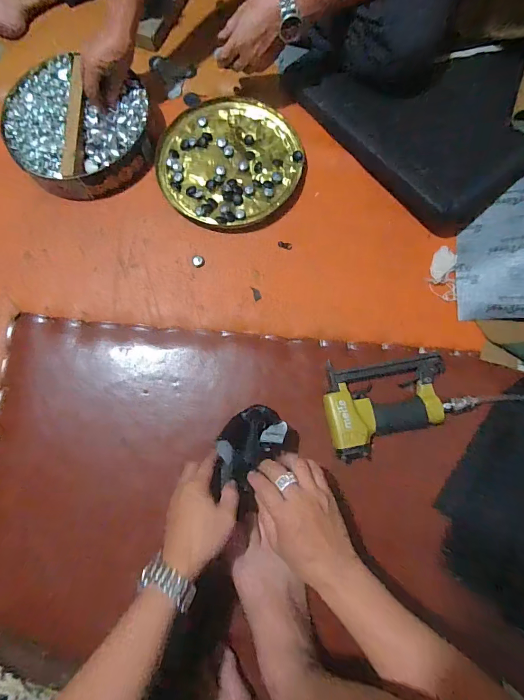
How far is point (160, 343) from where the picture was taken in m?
0.614

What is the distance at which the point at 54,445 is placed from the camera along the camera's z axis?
1.955ft

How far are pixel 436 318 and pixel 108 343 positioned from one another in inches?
21.55

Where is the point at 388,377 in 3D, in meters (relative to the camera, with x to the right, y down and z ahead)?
(0.196, 0.039, 0.605)

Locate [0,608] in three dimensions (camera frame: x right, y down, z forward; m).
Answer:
(-0.366, 0.356, 0.540)

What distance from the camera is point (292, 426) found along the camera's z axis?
61.3 centimetres

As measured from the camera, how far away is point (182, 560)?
0.432 m

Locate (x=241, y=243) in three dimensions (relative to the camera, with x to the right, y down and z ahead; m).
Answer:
(-0.037, -0.186, 0.625)

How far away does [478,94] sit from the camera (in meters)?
0.605

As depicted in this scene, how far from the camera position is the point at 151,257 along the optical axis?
2.056 ft

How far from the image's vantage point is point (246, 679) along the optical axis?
53.1 centimetres

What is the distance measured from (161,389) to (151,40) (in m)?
0.661

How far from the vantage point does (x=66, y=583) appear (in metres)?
0.561

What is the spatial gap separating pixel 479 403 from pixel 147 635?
52.4 cm

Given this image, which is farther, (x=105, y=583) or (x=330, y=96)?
(x=330, y=96)

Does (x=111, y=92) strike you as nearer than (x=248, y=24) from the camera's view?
No

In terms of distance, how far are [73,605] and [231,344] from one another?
16.96 inches

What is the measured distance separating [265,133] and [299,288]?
0.301 meters

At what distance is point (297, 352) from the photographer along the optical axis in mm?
629

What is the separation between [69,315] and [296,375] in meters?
0.400

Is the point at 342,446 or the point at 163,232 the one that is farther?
the point at 163,232
